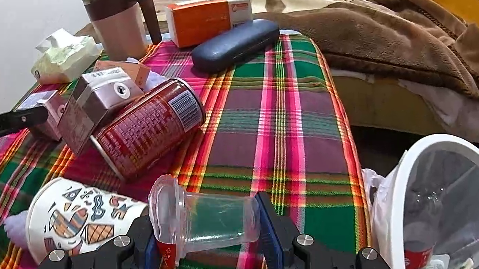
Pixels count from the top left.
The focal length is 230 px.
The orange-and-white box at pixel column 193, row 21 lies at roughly 29.8 cm from the camera.
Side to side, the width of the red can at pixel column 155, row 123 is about 4.5 cm.
